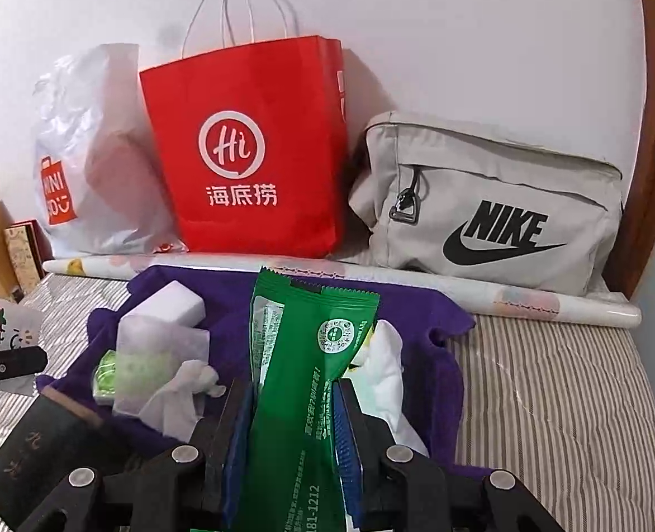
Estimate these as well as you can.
What's the distance to the point at <447, 191> from the camera position, in cm? Answer in JSON. Answer: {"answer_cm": 34.1}
The point at <54, 253> nearer to the lens than the point at <131, 390>? Answer in JSON. Answer: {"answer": false}
Determine the distance from the point at <54, 253> to the point at <227, 116>. (Unit: cm) Answer in JSON. Answer: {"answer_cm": 39.9}
How far off is the point at <124, 392> from whoever took this picture, in cm? Answer in JSON. Answer: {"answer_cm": 22.9}
What's the spatial distance between the point at <124, 392> and the point at <341, 169>, in cm? Answer in JSON. Answer: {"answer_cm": 33.5}
